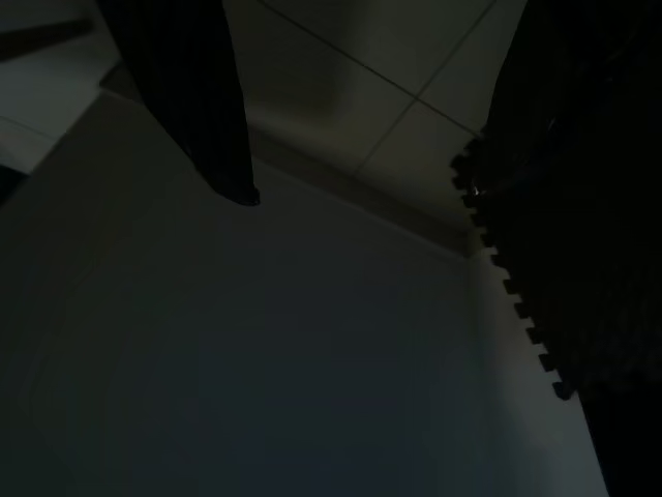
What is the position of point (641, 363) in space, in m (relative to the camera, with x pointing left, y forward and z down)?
(-0.459, 0.606, 0.163)

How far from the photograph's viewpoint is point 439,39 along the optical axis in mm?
801

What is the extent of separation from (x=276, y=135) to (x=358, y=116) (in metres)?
0.20

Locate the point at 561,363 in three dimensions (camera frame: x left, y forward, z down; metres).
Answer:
(-0.395, 0.706, 0.189)

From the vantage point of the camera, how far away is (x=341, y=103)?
896 millimetres

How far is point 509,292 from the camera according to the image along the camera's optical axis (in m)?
0.80

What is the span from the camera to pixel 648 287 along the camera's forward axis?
0.60 meters

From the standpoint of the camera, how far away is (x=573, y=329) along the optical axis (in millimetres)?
691

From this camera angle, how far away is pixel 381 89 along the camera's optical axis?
34.30 inches

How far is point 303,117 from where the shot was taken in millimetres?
926

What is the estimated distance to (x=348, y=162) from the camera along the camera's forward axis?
1.00m

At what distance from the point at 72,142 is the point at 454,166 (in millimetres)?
784

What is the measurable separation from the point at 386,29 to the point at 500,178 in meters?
0.82

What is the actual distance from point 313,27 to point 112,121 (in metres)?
0.43

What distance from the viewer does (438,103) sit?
0.88 metres

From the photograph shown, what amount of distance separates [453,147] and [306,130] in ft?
1.11

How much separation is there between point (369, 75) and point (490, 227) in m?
0.40

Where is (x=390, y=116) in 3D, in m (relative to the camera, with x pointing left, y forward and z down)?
(-0.130, 0.906, -0.300)
